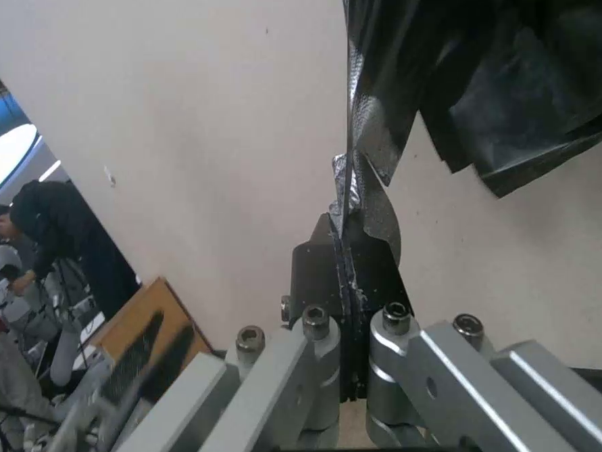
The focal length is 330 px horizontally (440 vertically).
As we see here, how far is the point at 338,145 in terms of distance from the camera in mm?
566

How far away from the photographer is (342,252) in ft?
0.433

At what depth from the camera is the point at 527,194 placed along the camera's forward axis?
0.423 metres

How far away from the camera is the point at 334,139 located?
56.7 centimetres
